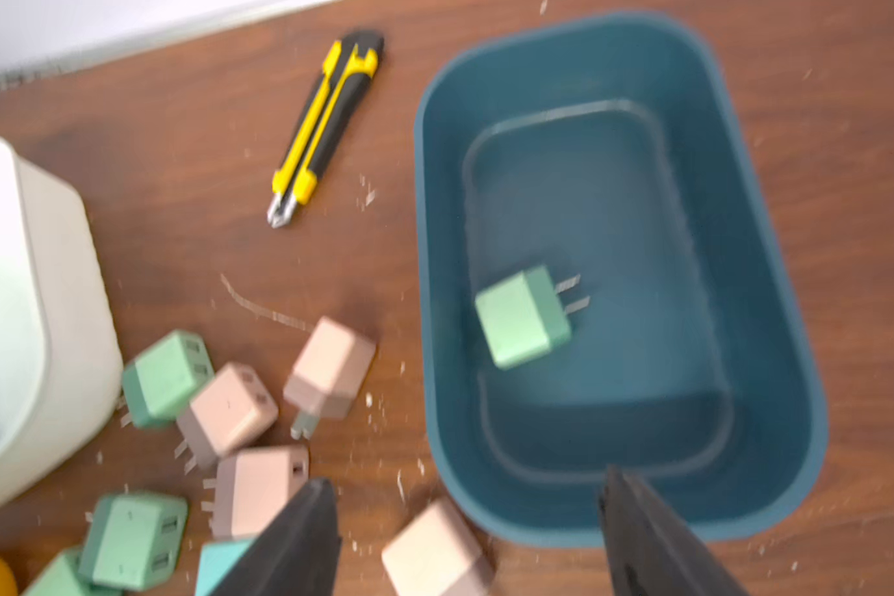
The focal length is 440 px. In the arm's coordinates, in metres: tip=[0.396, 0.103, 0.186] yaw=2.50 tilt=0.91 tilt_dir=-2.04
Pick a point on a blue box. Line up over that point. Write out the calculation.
Blue box: pixel (436, 266)
Where the gripper would land: (522, 481)
Gap right in the image ≈ -0.036 m
Gap up in the image ≈ 0.099 m
Image right, in the arm's axes = (cos(yaw), sin(yaw)) = (cos(2.50), sin(2.50)) = (-0.801, 0.598)
Image up, in the arm's axes = (-sin(yaw), cos(yaw)) = (-0.598, -0.801)
Move = gap right × image right + gap up × image up = -0.036 × (-0.801, 0.598) + 0.099 × (-0.598, -0.801) = (-0.030, -0.101) m
New position = tip + move = (0.396, 0.103) + (-0.030, -0.101) = (0.366, 0.002) m
Distance to move = √((-0.030)² + (-0.101)²) = 0.105 m
Lined up before moving (within 0.02 m)? 0.105 ≥ 0.02, so no
